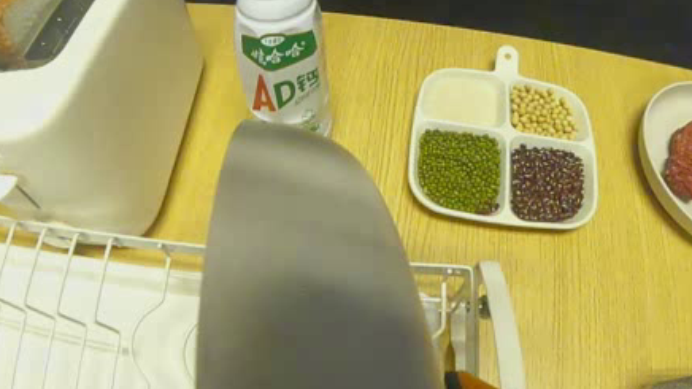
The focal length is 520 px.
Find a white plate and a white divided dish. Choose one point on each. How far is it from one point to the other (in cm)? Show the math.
White plate: at (691, 99), depth ≈ 48.3 cm
White divided dish: at (465, 96), depth ≈ 45.4 cm
Difference across the image ≈ 24.3 cm
Depth difference = 48.3 - 45.4 = 2.9 cm
Distance = √(difference across the image² + depth difference²) = √(24.3² + 2.9²) = 24.5 cm
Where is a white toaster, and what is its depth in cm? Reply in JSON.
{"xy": [56, 123], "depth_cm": 22.4}
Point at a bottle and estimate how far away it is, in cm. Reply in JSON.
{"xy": [281, 67], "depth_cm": 30.8}
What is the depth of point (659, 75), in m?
0.529
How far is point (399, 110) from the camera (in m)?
0.453
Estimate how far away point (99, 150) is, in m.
0.263
